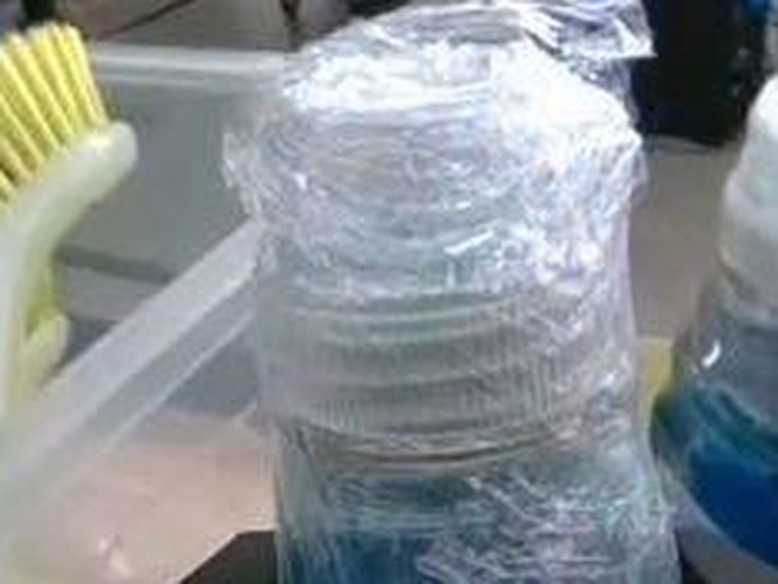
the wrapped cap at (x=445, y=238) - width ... 0.03 m.
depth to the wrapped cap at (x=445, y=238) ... 0.08 m.
